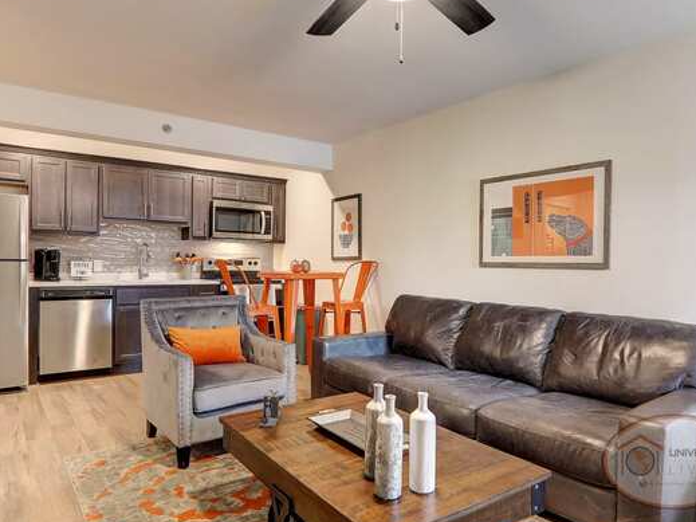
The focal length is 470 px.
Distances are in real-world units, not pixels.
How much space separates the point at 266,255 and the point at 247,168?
121cm

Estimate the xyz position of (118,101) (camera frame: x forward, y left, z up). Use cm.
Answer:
(377, 184, 128)

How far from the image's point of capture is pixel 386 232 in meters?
4.53

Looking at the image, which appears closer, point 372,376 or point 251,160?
point 372,376

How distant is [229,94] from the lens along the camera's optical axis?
362 cm

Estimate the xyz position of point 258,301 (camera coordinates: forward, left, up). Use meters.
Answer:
(5.84, 1.12, -0.50)

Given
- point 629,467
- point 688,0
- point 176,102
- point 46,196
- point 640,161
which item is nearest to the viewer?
point 629,467

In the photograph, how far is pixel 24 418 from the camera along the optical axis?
338cm

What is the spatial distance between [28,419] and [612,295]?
4.01 metres

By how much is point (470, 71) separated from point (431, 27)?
2.34 feet

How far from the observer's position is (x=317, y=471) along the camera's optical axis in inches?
62.5

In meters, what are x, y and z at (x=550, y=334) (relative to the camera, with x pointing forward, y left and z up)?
(2.81, -1.21, -0.44)

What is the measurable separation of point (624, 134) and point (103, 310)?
180 inches

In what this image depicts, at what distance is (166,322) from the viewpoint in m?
3.15

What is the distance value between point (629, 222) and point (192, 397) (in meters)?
2.72

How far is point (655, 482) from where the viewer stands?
1.74m

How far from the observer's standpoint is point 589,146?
297 centimetres

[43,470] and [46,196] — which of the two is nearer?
[43,470]

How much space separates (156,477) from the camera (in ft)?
8.11

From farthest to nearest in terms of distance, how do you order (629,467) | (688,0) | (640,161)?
(640,161) > (688,0) > (629,467)

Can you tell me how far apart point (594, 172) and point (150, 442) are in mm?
3240

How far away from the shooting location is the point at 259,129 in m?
4.60

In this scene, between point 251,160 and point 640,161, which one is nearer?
point 640,161
